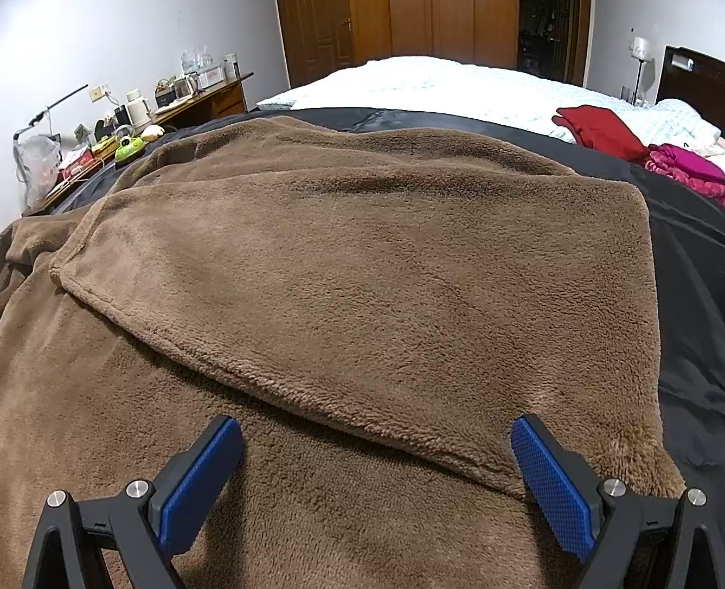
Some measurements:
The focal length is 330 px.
measured depth of the white bedding located at (453, 84) (cm)	113
depth order the red garment located at (599, 127) vs the brown fleece garment located at (350, 287) - farther	red garment
more distant: pixel (448, 533) or pixel (646, 180)	pixel (646, 180)
nearest pick (pixel (534, 185), pixel (416, 536))	pixel (416, 536)
camera range to pixel (590, 441) (cm)	9
